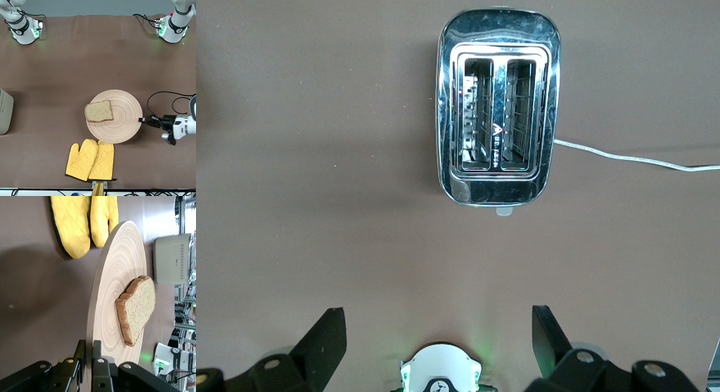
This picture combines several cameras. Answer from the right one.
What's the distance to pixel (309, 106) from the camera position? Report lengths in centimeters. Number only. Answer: 55.6
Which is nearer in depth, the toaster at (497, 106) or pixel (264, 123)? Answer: toaster at (497, 106)
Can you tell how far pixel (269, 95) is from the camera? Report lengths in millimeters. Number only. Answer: 548
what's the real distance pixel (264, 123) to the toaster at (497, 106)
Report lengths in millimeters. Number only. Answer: 430
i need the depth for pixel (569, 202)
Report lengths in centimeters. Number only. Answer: 62.8
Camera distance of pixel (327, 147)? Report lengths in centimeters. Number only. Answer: 58.0
